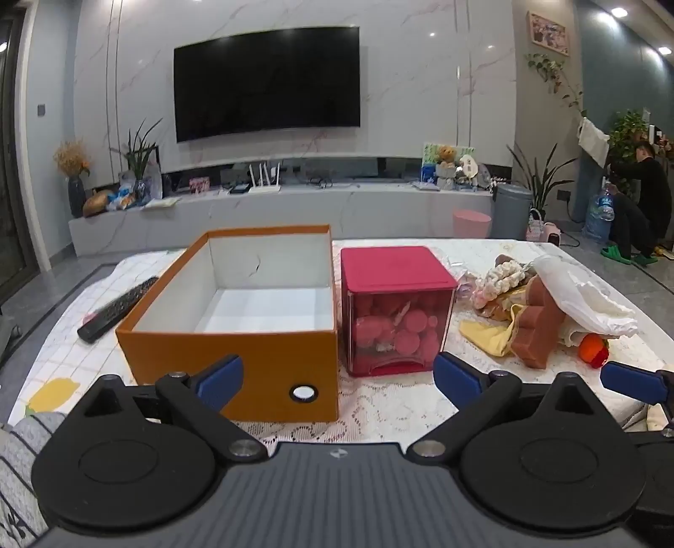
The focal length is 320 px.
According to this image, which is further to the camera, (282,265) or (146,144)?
(146,144)

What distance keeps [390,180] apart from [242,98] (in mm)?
1102

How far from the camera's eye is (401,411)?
0.32 metres

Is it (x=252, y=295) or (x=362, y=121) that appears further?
(x=362, y=121)

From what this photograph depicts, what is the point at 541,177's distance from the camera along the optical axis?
6.431ft

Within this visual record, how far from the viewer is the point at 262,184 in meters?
1.91

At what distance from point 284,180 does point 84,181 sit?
1717 mm

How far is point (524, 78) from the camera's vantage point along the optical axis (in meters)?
1.63

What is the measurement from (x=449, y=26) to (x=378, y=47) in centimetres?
54.1

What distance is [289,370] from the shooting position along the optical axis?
26.6 centimetres

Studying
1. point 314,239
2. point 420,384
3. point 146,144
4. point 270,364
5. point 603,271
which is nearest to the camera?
point 270,364

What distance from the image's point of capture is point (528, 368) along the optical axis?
0.36m

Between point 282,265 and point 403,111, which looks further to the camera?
point 403,111

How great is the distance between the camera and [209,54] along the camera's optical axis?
1454 millimetres

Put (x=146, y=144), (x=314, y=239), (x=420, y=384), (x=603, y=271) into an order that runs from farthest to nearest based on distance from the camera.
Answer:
(x=146, y=144), (x=603, y=271), (x=314, y=239), (x=420, y=384)

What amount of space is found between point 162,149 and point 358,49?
1453mm

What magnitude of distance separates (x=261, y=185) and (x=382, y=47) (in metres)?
1.21

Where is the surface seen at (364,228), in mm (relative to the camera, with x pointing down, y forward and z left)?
(-313, 1891, -155)

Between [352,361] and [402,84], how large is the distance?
1944 mm

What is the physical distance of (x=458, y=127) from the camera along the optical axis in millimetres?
1839

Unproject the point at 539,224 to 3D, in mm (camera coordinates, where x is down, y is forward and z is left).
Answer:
(-377, 1773, -1344)

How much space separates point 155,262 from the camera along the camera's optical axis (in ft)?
2.23

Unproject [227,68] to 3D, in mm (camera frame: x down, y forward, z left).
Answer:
(-1291, 1516, 681)
